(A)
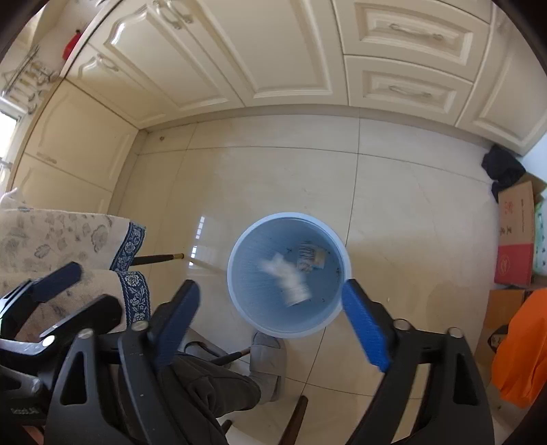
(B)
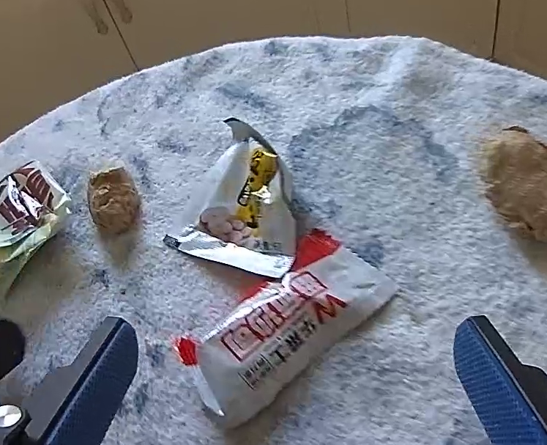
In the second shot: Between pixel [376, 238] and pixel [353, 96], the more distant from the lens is pixel [353, 96].
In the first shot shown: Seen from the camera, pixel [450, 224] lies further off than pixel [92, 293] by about 31.7 centimeters.
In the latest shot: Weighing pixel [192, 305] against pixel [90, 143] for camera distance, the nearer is pixel [192, 305].
